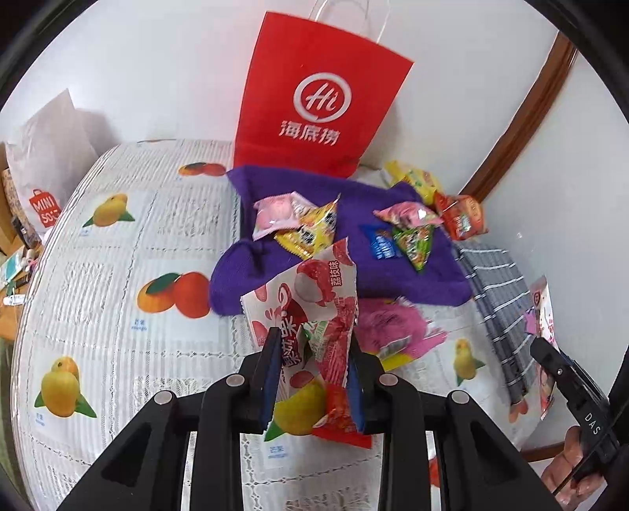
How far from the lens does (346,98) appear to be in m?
0.292

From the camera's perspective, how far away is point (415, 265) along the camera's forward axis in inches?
13.27

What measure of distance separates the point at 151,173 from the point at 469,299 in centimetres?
58.6

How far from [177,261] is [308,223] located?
0.517 feet

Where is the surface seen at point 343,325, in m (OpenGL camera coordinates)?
(0.014, -0.022, -0.100)

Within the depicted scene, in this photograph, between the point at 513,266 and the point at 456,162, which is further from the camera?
the point at 456,162

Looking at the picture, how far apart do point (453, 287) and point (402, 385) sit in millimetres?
299

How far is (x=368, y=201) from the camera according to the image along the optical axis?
1.333ft

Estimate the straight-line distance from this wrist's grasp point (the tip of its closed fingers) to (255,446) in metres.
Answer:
0.123

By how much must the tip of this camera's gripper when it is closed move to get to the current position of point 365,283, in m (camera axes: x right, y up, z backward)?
(0.059, 0.024, -0.128)

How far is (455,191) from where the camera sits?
2.179 ft

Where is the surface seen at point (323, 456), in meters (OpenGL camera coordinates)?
(0.011, -0.163, -0.170)

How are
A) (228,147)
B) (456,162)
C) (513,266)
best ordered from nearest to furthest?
(228,147) → (513,266) → (456,162)

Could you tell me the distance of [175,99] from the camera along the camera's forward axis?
1.043ft

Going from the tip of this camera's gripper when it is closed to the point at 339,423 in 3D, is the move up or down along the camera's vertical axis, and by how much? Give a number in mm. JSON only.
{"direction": "down", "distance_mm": 93}

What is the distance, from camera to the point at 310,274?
0.112m

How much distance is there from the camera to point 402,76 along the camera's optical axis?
258 millimetres

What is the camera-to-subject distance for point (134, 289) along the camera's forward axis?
0.679ft

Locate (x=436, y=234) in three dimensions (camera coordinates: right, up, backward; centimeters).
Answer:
(21.1, 6.4, -36.4)

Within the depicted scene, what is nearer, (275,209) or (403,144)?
(275,209)

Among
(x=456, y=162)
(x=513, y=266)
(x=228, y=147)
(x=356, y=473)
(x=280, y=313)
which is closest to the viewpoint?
(x=280, y=313)

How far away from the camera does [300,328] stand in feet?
0.371

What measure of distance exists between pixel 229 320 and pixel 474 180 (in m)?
0.793

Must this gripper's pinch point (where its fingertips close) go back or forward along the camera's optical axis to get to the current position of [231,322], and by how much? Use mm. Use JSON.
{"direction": "forward", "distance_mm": 95}

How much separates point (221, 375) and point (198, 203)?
23.1 cm

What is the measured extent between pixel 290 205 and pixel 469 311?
335 mm

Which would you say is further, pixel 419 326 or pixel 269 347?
pixel 419 326
